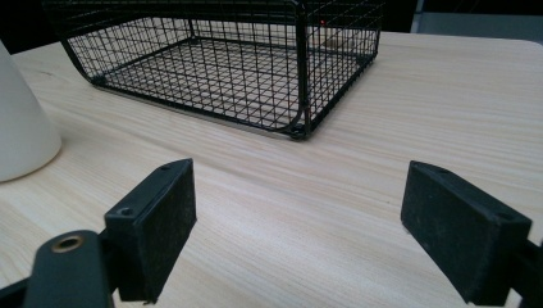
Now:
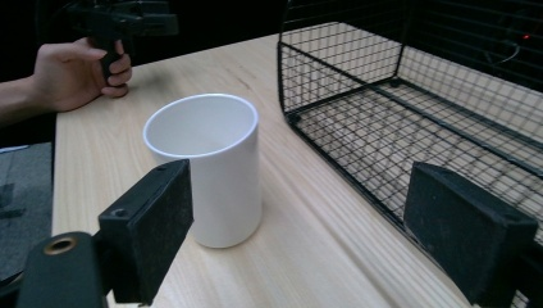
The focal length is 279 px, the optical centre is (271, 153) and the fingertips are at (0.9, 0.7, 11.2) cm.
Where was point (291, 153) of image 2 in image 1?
[97, 103]
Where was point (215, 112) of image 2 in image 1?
out of view
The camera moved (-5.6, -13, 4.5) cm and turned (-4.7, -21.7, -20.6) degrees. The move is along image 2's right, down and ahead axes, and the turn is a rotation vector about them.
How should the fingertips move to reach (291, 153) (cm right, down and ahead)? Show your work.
Same point in image 1: (97, 103)
Lens distortion: small
Corrected for the turn = (97, 103) rotated by (4.7, 21.7, 20.6) degrees = (245, 52)
Parallax in y = 52 - 153 = -101 px
Pixels from centre = 52 - 153 = -101 px
Depth = (focal length * move down - pixels from centre * move ahead) / parallax = (279 * (-13) - (-101) * 4.5) / (-101) = (-3627 - (-454.5)) / (-101) = -3172.5 / (-101) = 31.4 cm
Right of the camera = (x - centre x) * depth / focal length = (291 - 271) * 31.4 / 279 = 2.3 cm
Down from the camera = (y - centre y) * depth / focal length = (153 - 153) * 31.4 / 279 = 0.0 cm
From the fingertips = (right, down, depth) - fingertips = (2.3, 0.0, 31.4) - (0.9, 0.7, 11.2) = (1.4, -0.7, 20.2) cm
Between the fingers? no
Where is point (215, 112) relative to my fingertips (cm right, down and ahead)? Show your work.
Same point in image 1: out of view, so can't triangulate
Estimated depth ~ 21.3 cm
Right of the camera = (x - centre x) * depth / focal length = (215 - 271) * 21.3 / 279 = -4.3 cm
Down from the camera = (y - centre y) * depth / focal length = (112 - 153) * 21.3 / 279 = -3.1 cm
From the fingertips = (right, down, depth) - fingertips = (-4.3, -3.1, 21.3) - (0.9, 0.7, 11.2) = (-5.2, -3.8, 10.1) cm
Between the fingers? no
